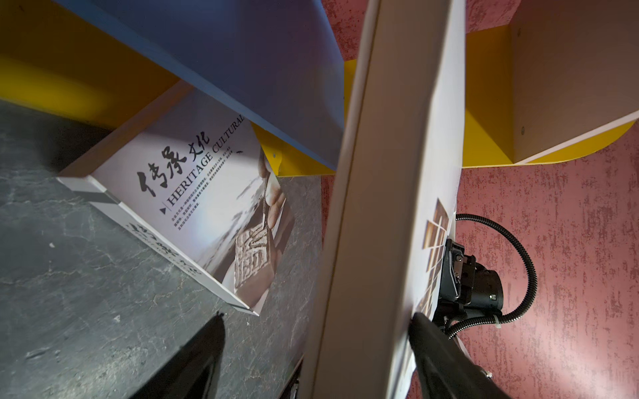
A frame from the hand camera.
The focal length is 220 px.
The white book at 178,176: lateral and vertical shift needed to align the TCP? left 5.0 in and up 0.4 in
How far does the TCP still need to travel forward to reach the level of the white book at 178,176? about 5.2 in
